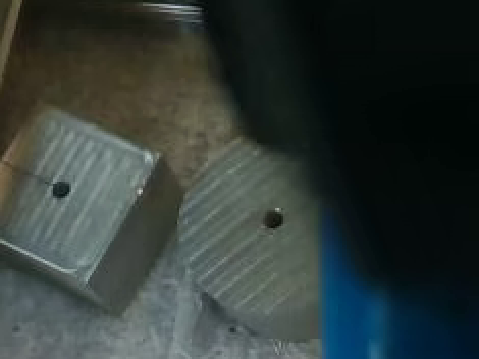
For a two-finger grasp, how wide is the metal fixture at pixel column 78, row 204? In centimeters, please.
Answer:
That'd be about 4.8 centimeters.
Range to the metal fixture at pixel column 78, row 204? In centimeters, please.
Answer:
It's roughly 32.1 centimeters from the lens.
